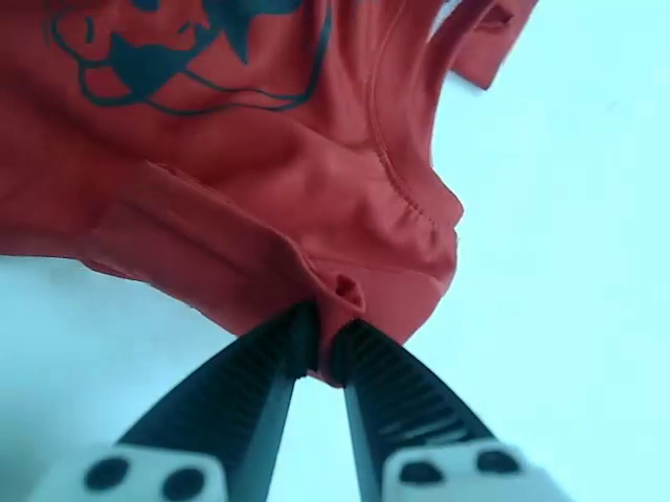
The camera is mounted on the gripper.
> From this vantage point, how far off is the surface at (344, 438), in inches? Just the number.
9.2
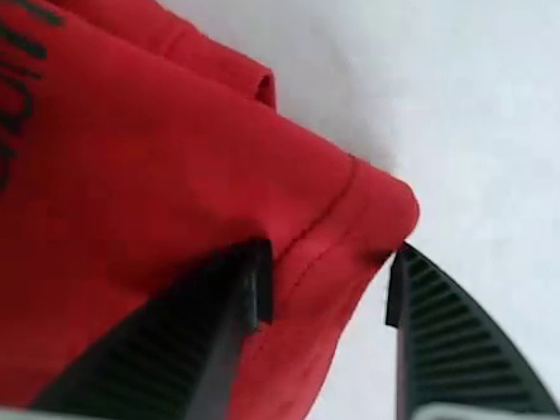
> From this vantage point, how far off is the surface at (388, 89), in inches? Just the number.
4.8
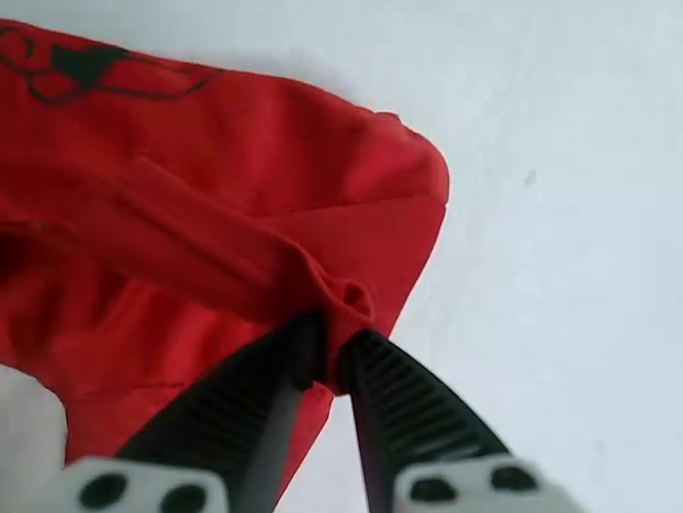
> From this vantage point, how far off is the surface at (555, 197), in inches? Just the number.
10.9
